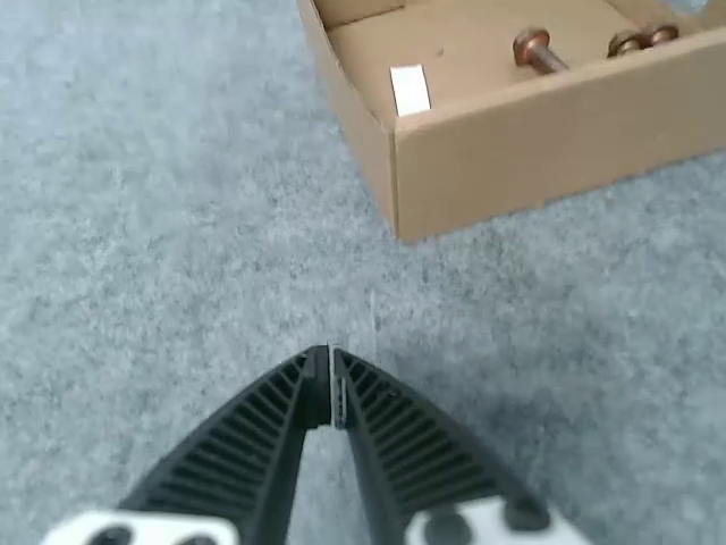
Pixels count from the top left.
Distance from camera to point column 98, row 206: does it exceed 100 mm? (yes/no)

yes

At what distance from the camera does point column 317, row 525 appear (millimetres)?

168 mm

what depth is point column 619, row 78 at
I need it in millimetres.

186 mm

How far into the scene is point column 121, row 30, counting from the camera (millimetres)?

359 mm

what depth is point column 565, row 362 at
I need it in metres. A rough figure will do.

0.19 m

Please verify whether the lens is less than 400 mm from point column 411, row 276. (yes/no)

yes

